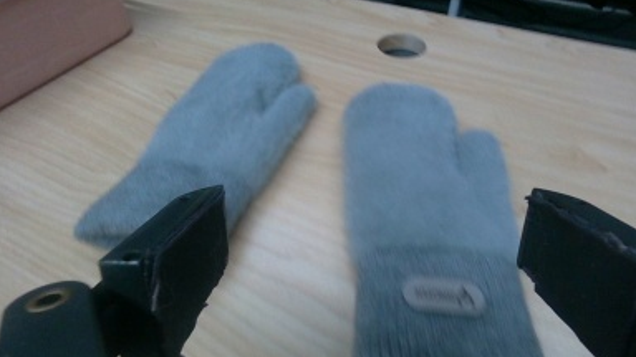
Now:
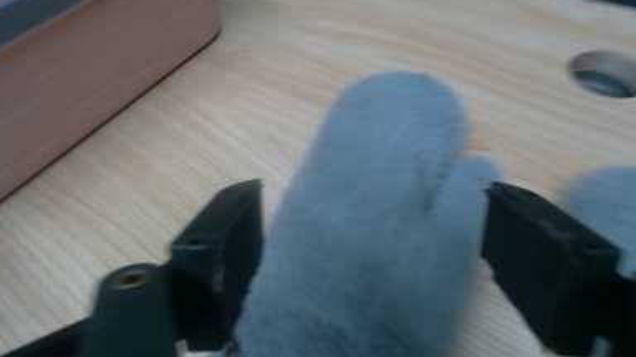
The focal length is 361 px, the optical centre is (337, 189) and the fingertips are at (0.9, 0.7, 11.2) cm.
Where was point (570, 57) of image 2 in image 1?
[379, 37]
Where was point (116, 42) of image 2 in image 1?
[43, 25]
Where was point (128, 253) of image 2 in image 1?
[56, 163]
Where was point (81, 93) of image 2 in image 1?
[14, 61]
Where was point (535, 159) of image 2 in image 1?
[346, 92]
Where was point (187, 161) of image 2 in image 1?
[103, 109]
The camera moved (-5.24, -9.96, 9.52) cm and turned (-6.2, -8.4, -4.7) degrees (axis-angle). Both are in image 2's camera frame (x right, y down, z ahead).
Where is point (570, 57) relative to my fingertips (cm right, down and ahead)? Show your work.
Match in image 1: (379, 37)
Lens distortion: small
Without the rotation = (379, 37) rotated by (6.2, 8.4, 4.7) degrees = (453, -11)
Parallax in x = 453 - 570 = -117 px
Pixels from centre = 453 - 337 = 116 px
Depth = (focal length * move right - pixels from centre * move ahead) / parallax = (361 * (-5.24) - 116 * 9.52) / (-117) = (-1891.64 - 1104.32) / (-117) = -2995.96 / (-117) = 25.6 cm
Right of the camera: about 16.7 cm
Down from the camera: about -9.5 cm
Offset = (right, down, depth) - fingertips = (16.7, -9.5, 25.6) - (0.9, 0.7, 11.2) = (15.8, -10.2, 14.4) cm
Would closing now pinch that exact spot? no
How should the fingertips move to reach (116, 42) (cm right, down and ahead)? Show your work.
Match in image 1: (43, 25)
Lens distortion: small
Without the rotation = (43, 25) rotated by (6.2, 8.4, 4.7) degrees = (123, -26)
Parallax in y = -26 - 42 = -68 px
Pixels from centre = -26 - 189 = -215 px
Depth = (focal length * move down - pixels from centre * move ahead) / parallax = (361 * (-9.96) - (-215) * 9.52) / (-68) = (-3595.56 - (-2046.8)) / (-68) = -1548.76 / (-68) = 22.8 cm
Right of the camera: about -14.1 cm
Down from the camera: about -9.4 cm
Offset = (right, down, depth) - fingertips = (-14.1, -9.4, 22.8) - (0.9, 0.7, 11.2) = (-15.0, -10.1, 11.6) cm
Would closing now pinch that exact spot? no
